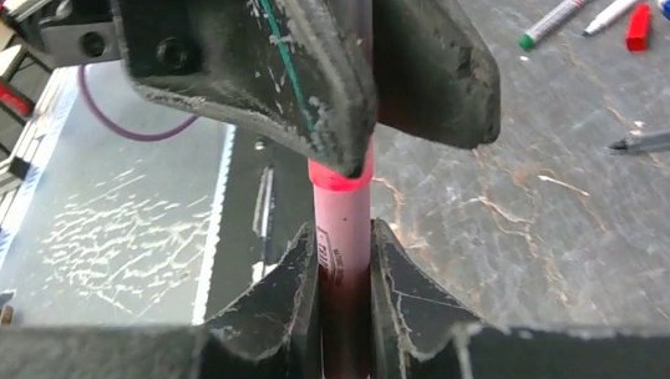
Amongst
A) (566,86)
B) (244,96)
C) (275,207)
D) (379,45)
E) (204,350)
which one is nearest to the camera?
(204,350)

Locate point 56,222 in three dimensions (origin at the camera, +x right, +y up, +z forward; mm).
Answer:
(-325, -38, 640)

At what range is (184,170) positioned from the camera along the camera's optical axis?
21.86 inches

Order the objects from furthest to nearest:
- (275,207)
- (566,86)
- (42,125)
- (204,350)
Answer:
1. (42,125)
2. (275,207)
3. (566,86)
4. (204,350)

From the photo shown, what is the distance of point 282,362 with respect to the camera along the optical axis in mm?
64

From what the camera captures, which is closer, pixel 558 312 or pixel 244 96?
pixel 244 96

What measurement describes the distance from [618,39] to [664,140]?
0.316 ft

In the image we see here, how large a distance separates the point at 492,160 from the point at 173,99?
0.285 meters

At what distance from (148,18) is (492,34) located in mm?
365

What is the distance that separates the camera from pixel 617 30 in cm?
36.3

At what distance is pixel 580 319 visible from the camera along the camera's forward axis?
0.919 feet

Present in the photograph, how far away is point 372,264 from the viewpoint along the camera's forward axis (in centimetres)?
11.1

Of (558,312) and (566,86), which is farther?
(566,86)

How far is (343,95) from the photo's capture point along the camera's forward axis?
0.246 feet

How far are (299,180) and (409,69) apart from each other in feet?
1.233

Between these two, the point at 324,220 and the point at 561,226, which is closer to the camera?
the point at 324,220

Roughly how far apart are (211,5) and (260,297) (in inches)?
2.46

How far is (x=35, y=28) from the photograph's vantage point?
1.417 m

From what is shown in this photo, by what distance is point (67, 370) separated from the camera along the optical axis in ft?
0.112

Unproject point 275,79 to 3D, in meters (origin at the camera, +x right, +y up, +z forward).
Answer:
(-0.010, 0.019, 0.093)

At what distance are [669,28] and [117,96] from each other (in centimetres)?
66.1

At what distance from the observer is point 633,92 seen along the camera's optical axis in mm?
332

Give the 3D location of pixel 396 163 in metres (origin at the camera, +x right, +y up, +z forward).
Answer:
(0.047, 0.020, 0.409)
